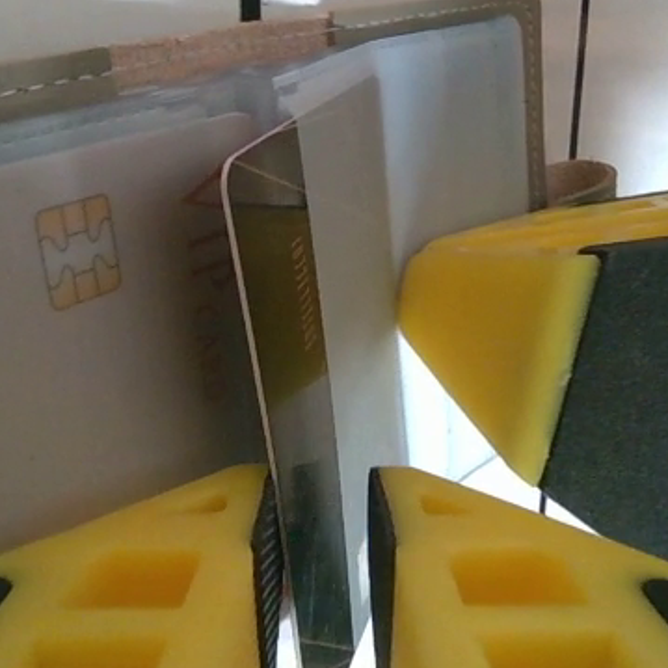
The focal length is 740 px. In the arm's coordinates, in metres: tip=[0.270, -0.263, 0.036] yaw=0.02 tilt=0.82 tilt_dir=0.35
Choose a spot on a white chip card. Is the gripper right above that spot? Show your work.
White chip card: at (4, 320)
Spot straight below the gripper: (246, 454)
Offset right in the image ≈ -0.031 m
Offset up in the image ≈ 0.028 m
Image right, in the arm's axes = (cos(yaw), sin(yaw)) = (cos(0.02), sin(0.02)) = (1.000, 0.020)
Image up, in the arm's axes = (-sin(yaw), cos(yaw)) = (-0.020, 1.000)
Move = offset right × image right + offset up × image up = -0.031 × (1.000, 0.020) + 0.028 × (-0.020, 1.000) = (-0.032, 0.027) m
Goal = tip + move = (0.270, -0.263) + (-0.032, 0.027) = (0.238, -0.236) m
Length of the move = √((-0.032)² + 0.027²) = 0.042 m
Lined up (within 0.02 m)? 0.042 ≥ 0.02, so no
